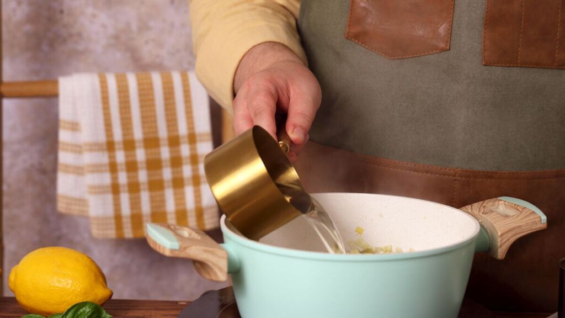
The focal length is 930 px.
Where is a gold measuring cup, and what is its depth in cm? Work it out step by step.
Position in the image: (256, 182)
Opposite edges: (232, 140), (280, 226)
Span in the image = sqrt((280 - 232)^2 + (226 - 140)^2) = 98 px
Real span: about 8.4 cm
Depth = focal length * real span / span in the image = 930 * 8.4 / 98 = 79.7 cm
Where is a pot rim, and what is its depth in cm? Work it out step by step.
Position in the image: (353, 258)
Opposite edges: (231, 240), (477, 235)
Span in the image = sqrt((477 - 231)^2 + (240 - 235)^2) = 246 px
Real span: about 19.4 cm
Depth = focal length * real span / span in the image = 930 * 19.4 / 246 = 73.3 cm
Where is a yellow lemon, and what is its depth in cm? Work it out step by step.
Position in the image: (57, 280)
Opposite edges: (8, 281), (106, 280)
Span in the image = sqrt((106 - 8)^2 + (281 - 280)^2) = 98 px
Real span: about 9.1 cm
Depth = focal length * real span / span in the image = 930 * 9.1 / 98 = 86.4 cm
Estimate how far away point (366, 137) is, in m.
1.08
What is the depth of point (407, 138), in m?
1.05
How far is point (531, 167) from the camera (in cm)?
101.9
